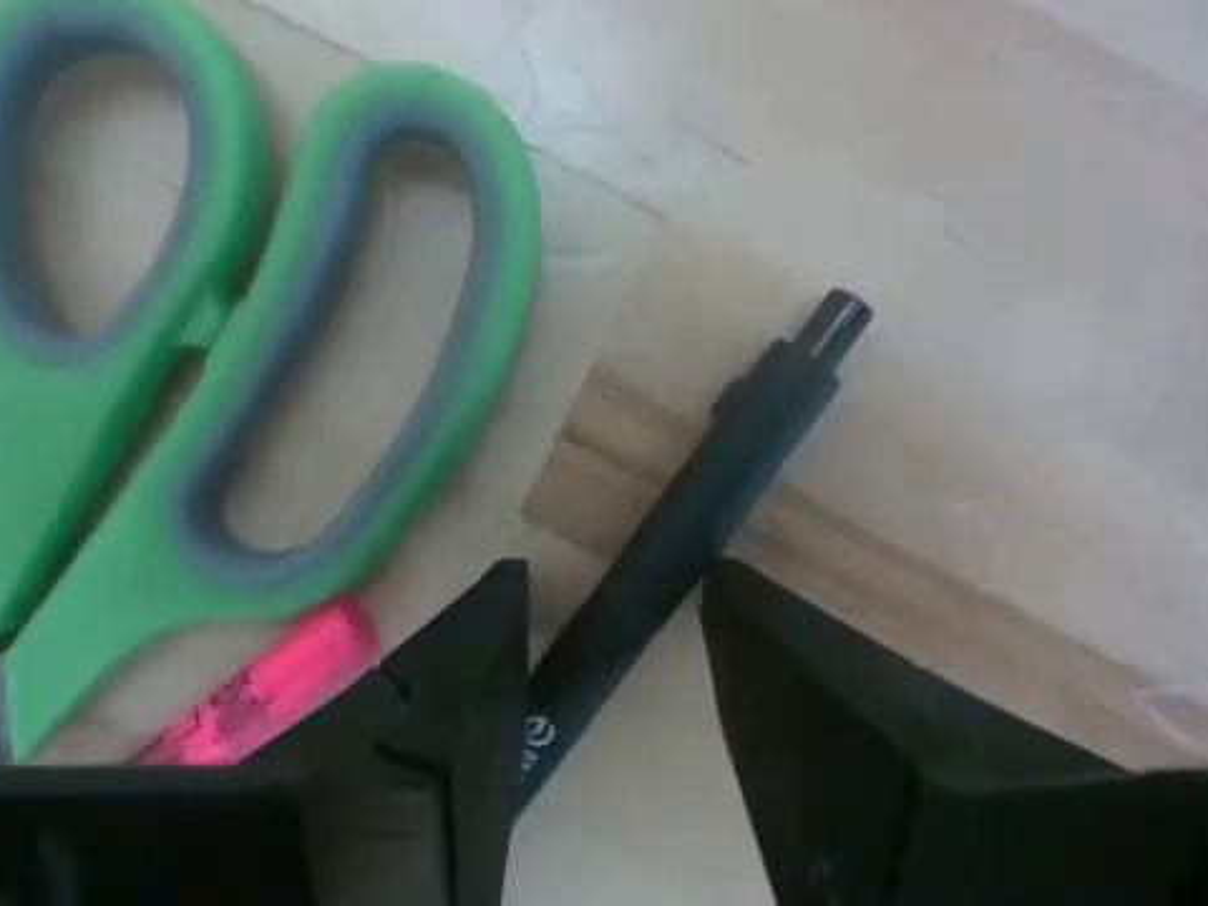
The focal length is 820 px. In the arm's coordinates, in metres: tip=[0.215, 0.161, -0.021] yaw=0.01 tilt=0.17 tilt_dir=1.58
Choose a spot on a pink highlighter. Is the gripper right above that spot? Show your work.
Pink highlighter: pixel (252, 713)
Going straight down, the gripper lands at: (623, 597)
Gap right in the image ≈ -0.046 m
Gap up in the image ≈ -0.012 m
Image right, in the arm's axes = (cos(yaw), sin(yaw)) = (cos(0.01), sin(0.01)) = (1.000, 0.010)
Image up, in the arm's axes = (-sin(yaw), cos(yaw)) = (-0.010, 1.000)
Move = gap right × image right + gap up × image up = -0.046 × (1.000, 0.010) + (-0.012) × (-0.010, 1.000) = (-0.046, -0.012) m
Goal = tip + move = (0.215, 0.161) + (-0.046, -0.012) = (0.169, 0.149) m
Distance to move = √((-0.046)² + (-0.012)²) = 0.048 m
Lined up (within 0.02 m)? 0.048 ≥ 0.02, so no
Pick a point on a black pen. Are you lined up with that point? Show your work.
Black pen: pixel (705, 514)
Going straight down, the gripper lands at: (623, 597)
Gap right in the image ≈ 0.009 m
Gap up in the image ≈ 0.014 m
Image right, in the arm's axes = (cos(yaw), sin(yaw)) = (cos(0.01), sin(0.01)) = (1.000, 0.010)
Image up, in the arm's axes = (-sin(yaw), cos(yaw)) = (-0.010, 1.000)
Move = gap right × image right + gap up × image up = 0.009 × (1.000, 0.010) + 0.014 × (-0.010, 1.000) = (0.009, 0.014) m
Goal = tip + move = (0.215, 0.161) + (0.009, 0.014) = (0.224, 0.175) m
Distance to move = √(0.009² + 0.014²) = 0.017 m
Lined up (within 0.02 m)? 0.017 < 0.02, so yes
